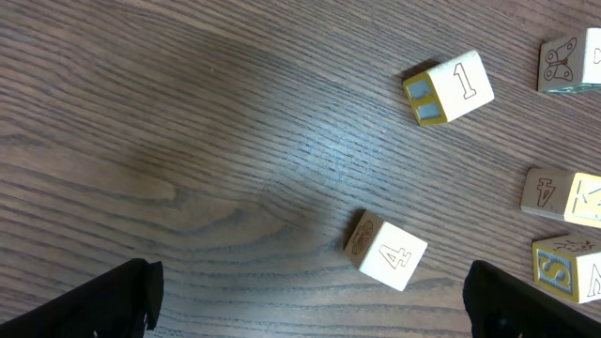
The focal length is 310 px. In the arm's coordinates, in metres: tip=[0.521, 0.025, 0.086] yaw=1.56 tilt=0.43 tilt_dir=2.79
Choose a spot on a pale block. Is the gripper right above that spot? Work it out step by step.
Pale block: at (385, 250)
Going straight down, the gripper lands at: (277, 219)
Gap right in the picture ≈ 0.055 m
Gap up in the picture ≈ -0.011 m
Picture right, in the arm's axes = (cos(yaw), sin(yaw)) = (cos(1.56), sin(1.56)) = (0.011, 1.000)
Picture up, in the arm's axes = (-sin(yaw), cos(yaw)) = (-1.000, 0.011)
Move = gap right * picture right + gap up * picture up = 0.055 * (0.011, 1.000) + (-0.011) * (-1.000, 0.011) = (0.012, 0.055) m
New position = tip + move = (0.521, 0.025) + (0.012, 0.055) = (0.533, 0.080) m
Length of the move = sqrt(0.012^2 + 0.055^2) = 0.056 m
Lined up (within 0.02 m)? 0.056 >= 0.02, so no
